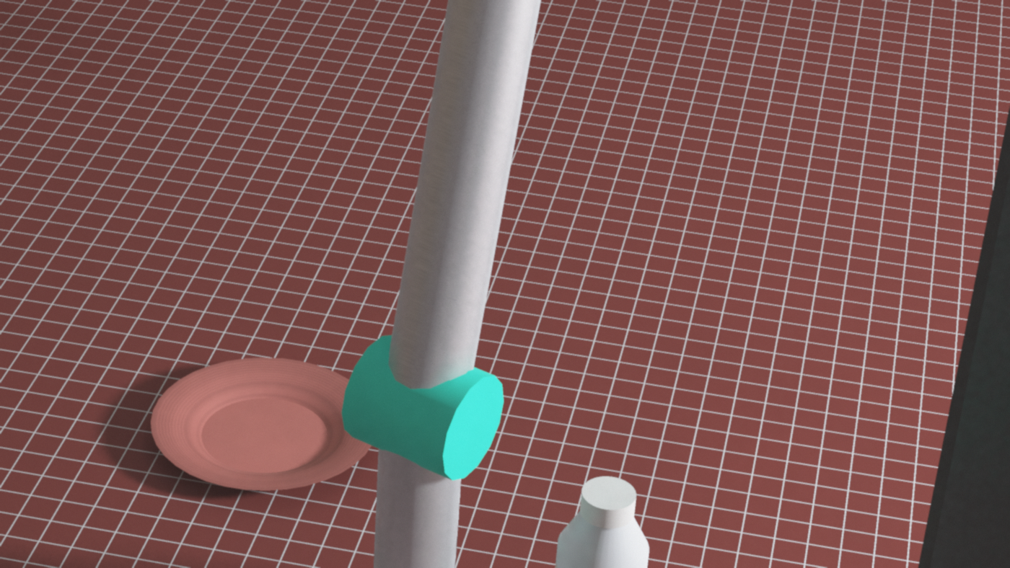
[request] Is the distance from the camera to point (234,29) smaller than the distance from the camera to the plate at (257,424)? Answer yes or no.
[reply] No.
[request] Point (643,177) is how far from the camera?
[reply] 186 centimetres.
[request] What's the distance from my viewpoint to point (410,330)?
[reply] 125 centimetres.
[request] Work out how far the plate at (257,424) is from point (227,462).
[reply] 4 centimetres.
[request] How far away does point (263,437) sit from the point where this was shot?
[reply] 154 centimetres.
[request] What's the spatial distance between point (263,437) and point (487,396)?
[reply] 30 centimetres.
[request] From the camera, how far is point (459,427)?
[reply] 126 centimetres.
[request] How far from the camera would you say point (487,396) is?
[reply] 127 centimetres.
